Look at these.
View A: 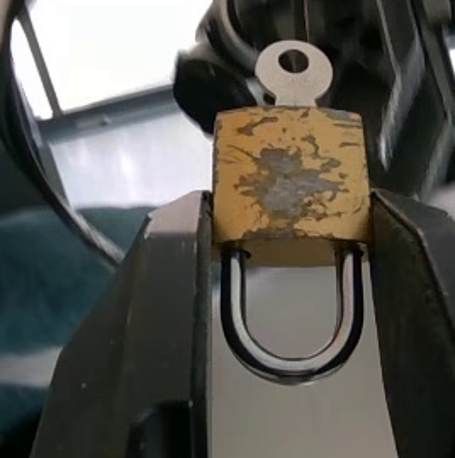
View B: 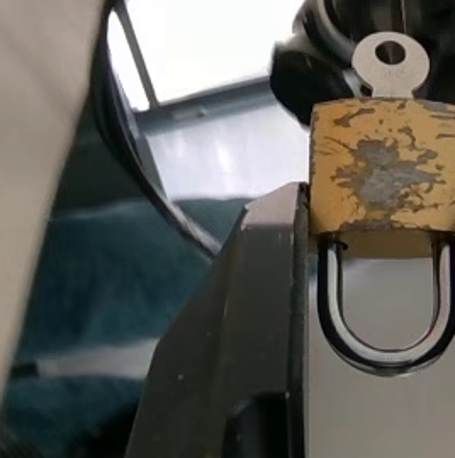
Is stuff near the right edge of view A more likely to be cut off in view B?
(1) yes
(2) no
1
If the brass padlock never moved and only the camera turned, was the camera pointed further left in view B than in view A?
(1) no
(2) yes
2
